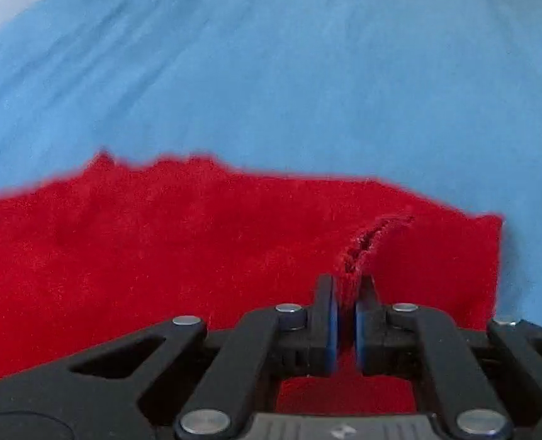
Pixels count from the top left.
- From point <471, 192>, how far is point <55, 331> (inches)? A rough figure will do. Digits only.
= 10
- Please tell me the depth of point <411, 20> as seen from the camera. Answer in inches. A rough figure will do. Digits only.
= 19
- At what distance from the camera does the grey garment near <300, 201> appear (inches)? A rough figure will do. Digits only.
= no grey garment in view
- Measure the straight-line distance from the red garment near <84, 265> to point <396, 398>. Answer in inches. A rough figure will do. Digits only.
= 8
